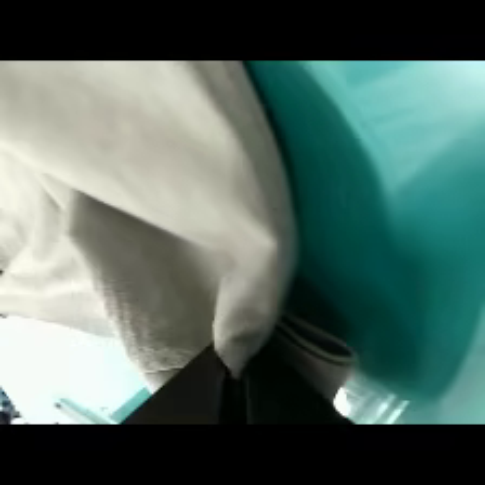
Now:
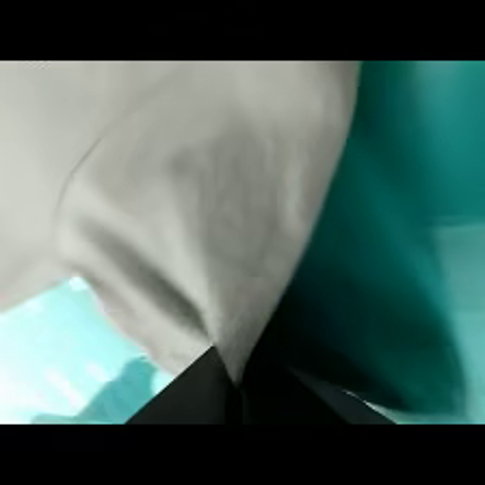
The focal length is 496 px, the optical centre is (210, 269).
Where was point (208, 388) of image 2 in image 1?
on the gripper
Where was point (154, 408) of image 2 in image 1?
on the gripper
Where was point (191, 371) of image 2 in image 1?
on the gripper
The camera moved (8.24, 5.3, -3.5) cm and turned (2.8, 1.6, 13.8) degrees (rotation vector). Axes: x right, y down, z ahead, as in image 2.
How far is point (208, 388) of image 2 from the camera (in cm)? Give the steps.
In image 1: it moves with the camera, so can't triangulate
Estimated depth ≈ 14.5 cm
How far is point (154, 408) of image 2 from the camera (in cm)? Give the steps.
In image 1: it moves with the camera, so can't triangulate
Estimated depth ≈ 13.2 cm
